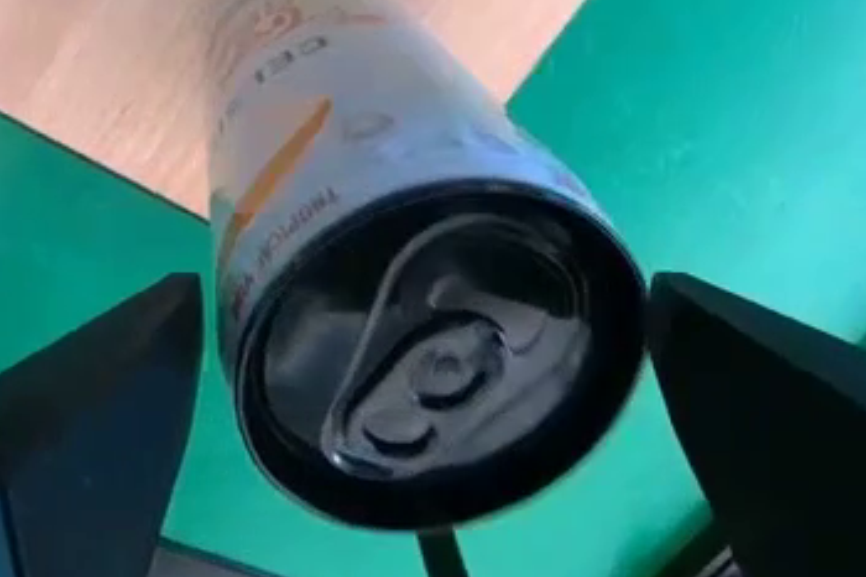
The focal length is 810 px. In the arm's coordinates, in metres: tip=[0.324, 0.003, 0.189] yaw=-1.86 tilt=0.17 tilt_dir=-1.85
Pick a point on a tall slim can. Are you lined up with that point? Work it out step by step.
Tall slim can: at (374, 261)
Where the gripper would land: (449, 323)
Offset right in the image ≈ -0.012 m
Offset up in the image ≈ 0.013 m
Image right, in the arm's axes = (cos(yaw), sin(yaw)) = (cos(-1.86), sin(-1.86)) = (-0.285, -0.958)
Image up, in the arm's axes = (-sin(yaw), cos(yaw)) = (0.958, -0.285)
Move = offset right · image right + offset up · image up = -0.012 · (-0.285, -0.958) + 0.013 · (0.958, -0.285) = (0.016, 0.008) m
Goal = tip + move = (0.324, 0.003) + (0.016, 0.008) = (0.340, 0.011) m
Length of the move = √(0.016² + 0.008²) = 0.018 m
Lined up (within 0.02 m)? 0.018 < 0.02, so yes
